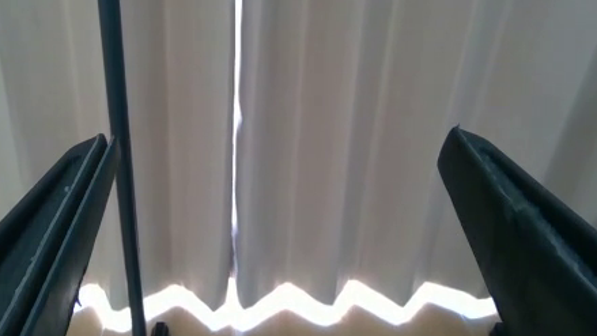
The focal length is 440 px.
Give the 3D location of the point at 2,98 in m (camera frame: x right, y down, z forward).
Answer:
(-0.544, -0.128, 0.747)

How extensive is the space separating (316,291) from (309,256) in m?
0.09

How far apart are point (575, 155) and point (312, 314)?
62.7 centimetres

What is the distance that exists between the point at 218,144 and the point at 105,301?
1.475 feet

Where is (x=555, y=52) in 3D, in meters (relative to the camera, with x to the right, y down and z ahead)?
(0.442, -0.202, 0.825)

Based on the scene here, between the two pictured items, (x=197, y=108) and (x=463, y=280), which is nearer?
(x=197, y=108)

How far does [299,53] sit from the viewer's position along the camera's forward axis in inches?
30.57

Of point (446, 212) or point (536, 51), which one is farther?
point (446, 212)

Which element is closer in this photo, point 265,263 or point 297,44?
point 297,44

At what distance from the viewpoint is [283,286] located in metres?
1.00

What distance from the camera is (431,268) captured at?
1.04 metres

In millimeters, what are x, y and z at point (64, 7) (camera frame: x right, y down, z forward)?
(-384, -265, 681)

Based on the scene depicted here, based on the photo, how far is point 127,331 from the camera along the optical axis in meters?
0.91

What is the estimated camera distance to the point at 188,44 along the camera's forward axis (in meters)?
0.74

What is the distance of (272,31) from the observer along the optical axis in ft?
2.46

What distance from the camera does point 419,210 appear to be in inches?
37.90

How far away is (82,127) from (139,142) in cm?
11.2

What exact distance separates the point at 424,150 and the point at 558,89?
0.25 metres

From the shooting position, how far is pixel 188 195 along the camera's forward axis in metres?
0.89

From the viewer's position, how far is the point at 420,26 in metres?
0.78

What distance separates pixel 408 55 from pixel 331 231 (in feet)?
1.29
